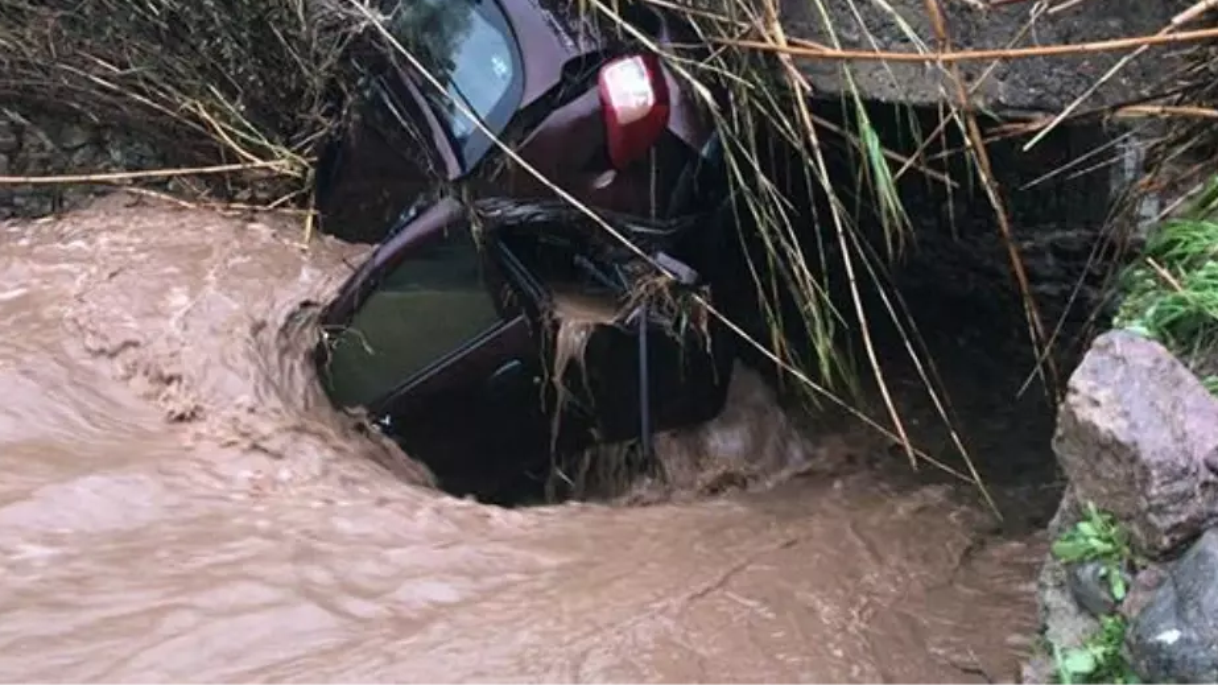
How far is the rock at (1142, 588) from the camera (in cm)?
262.9
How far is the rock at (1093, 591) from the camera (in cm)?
276.8
